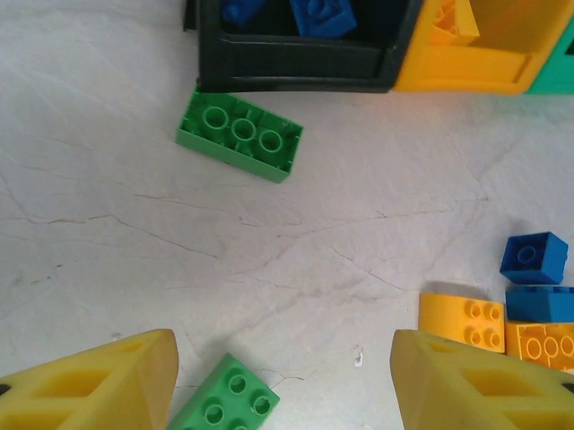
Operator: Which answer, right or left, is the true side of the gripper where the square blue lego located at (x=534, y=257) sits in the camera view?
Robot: Right.
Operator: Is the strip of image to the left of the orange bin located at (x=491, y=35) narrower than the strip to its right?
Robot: No.
